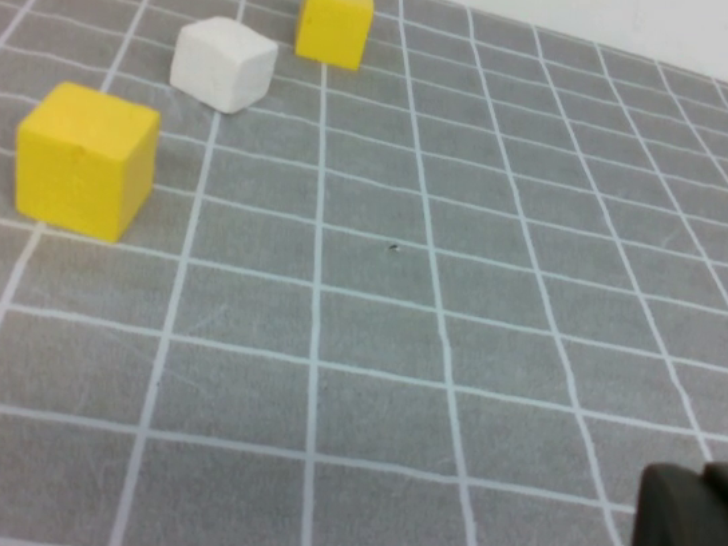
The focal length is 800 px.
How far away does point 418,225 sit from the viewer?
1.058 feet

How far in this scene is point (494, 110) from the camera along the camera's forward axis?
41.2 cm

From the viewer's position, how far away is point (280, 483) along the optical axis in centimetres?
21.6

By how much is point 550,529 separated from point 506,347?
71 mm

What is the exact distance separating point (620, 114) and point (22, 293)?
1.106ft

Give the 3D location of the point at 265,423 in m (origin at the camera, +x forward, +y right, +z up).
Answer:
(0.229, -0.028, -0.043)

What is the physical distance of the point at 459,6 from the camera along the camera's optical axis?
0.493m

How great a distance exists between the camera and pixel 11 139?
0.284 metres

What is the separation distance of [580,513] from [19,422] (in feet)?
0.527

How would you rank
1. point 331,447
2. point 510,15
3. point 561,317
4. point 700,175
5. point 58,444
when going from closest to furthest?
point 58,444, point 331,447, point 561,317, point 700,175, point 510,15

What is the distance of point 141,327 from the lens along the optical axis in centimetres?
24.0

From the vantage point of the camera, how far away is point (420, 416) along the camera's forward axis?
24.9 cm

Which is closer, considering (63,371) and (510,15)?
(63,371)

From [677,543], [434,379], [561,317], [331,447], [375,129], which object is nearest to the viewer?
[677,543]

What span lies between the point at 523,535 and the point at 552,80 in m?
0.299

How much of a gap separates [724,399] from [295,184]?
7.17 inches

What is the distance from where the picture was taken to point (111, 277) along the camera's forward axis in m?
0.251

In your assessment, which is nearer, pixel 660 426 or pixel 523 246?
pixel 660 426

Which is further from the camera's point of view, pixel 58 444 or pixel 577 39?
pixel 577 39

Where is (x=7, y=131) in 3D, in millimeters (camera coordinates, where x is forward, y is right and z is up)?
(286, -125, 49)

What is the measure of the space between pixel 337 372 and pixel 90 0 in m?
0.225

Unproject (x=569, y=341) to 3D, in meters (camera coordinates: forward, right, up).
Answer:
(0.299, 0.076, -0.026)

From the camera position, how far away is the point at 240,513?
0.677 feet
